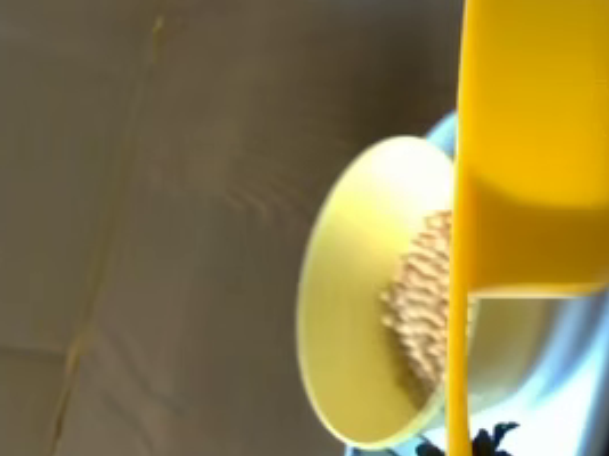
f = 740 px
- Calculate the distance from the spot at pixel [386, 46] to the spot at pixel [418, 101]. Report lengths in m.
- About 0.07 m.
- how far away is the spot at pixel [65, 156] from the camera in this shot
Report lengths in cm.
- It's 101 cm away.
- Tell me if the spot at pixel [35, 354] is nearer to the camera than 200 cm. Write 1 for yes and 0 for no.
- 1
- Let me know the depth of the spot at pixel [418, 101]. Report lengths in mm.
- It's roughly 440 mm from the lens.
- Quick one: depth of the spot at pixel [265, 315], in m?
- It's 0.56 m away.
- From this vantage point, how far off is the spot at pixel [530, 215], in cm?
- Around 9 cm.
